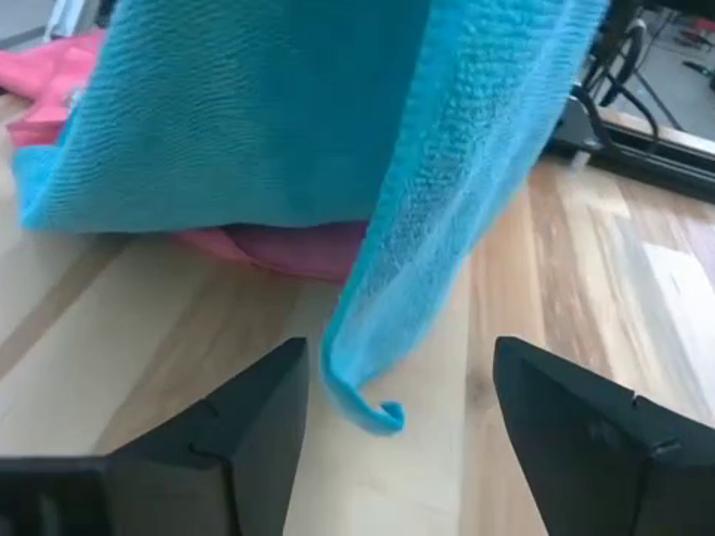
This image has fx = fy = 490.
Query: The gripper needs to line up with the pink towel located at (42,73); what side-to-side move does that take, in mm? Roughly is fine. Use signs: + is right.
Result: -222
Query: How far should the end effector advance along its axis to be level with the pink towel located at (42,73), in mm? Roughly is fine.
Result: 251
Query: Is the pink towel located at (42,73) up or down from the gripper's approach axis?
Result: up
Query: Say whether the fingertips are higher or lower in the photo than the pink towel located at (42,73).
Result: lower
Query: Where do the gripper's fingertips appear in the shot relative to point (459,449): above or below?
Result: above
